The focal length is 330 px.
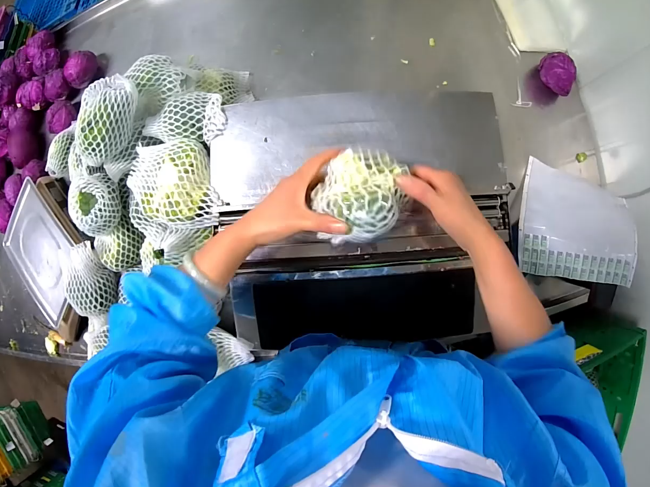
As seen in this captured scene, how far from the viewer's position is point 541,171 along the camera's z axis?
629mm

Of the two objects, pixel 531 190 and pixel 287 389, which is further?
pixel 531 190

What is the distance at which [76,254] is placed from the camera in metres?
0.534

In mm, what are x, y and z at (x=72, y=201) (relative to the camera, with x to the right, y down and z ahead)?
(-472, -70, 477)

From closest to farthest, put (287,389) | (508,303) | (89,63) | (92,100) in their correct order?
(287,389), (508,303), (92,100), (89,63)

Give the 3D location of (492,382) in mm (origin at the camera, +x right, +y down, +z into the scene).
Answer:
(169, 144, 283)

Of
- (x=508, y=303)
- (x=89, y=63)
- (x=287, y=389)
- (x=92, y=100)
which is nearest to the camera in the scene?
(x=287, y=389)

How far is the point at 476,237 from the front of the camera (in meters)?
0.336

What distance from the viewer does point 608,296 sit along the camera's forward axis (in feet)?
2.222

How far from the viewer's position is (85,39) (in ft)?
2.142

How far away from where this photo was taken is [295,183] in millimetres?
376

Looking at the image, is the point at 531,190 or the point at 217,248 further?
the point at 531,190

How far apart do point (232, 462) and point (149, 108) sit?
2.018 feet

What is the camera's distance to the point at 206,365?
364mm

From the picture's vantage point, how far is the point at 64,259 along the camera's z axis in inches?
20.90

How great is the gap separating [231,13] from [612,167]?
3.498 feet

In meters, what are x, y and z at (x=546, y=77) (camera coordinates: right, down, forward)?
(0.532, -0.388, 0.579)

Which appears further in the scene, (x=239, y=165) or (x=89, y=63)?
(x=89, y=63)

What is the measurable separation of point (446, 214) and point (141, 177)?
485 mm

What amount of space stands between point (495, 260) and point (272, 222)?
25.5cm

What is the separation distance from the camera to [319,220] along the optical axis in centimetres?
34.7

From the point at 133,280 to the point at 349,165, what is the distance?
285mm

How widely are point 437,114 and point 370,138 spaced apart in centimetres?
12.3
